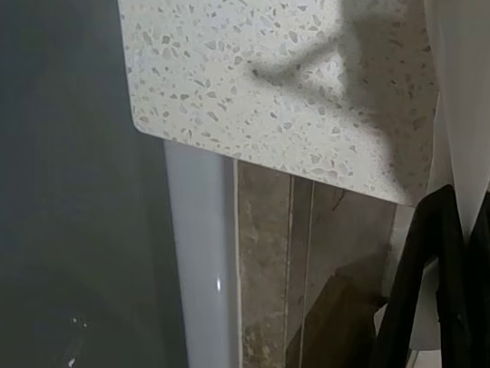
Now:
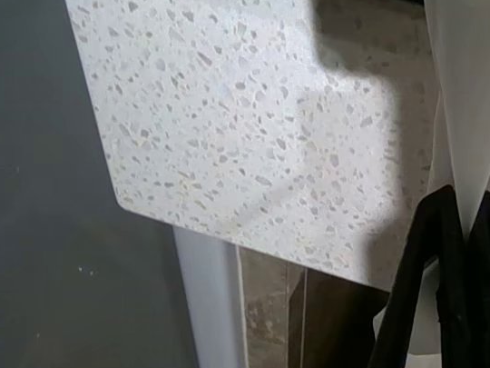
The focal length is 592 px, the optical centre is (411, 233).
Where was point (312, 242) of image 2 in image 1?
[320, 148]
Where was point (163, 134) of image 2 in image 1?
[185, 36]
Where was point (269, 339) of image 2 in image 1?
[265, 367]
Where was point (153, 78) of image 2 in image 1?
out of view
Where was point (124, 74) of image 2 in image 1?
out of view
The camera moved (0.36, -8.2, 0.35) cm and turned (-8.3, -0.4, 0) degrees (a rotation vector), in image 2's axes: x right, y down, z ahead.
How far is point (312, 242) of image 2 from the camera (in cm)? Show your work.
Same point in image 1: (320, 148)
Lens distortion: small
Corrected for the turn = (320, 148) rotated by (8.3, 0.4, 0) degrees = (321, 58)
Disparity in y = 58 - 242 = -184 px
Pixels from centre = 58 - 233 = -175 px
Depth = (focal length * move down - pixels from centre * move ahead) / disparity = (592 * (-8.2) - (-175) * 0.35) / (-184) = (-4854.4 - (-61.25)) / (-184) = -4793.15 / (-184) = 26.0 cm
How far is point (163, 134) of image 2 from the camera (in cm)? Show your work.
Same point in image 1: (185, 36)
Lens distortion: small
Corrected for the turn = (185, 36) rotated by (8.3, 0.4, 0) degrees = (176, -64)
Disparity in y = -64 - 134 = -198 px
Pixels from centre = -64 - 233 = -297 px
Depth = (focal length * move down - pixels from centre * move ahead) / disparity = (592 * (-8.2) - (-297) * 0.35) / (-198) = (-4854.4 - (-103.95)) / (-198) = -4750.45 / (-198) = 24.0 cm
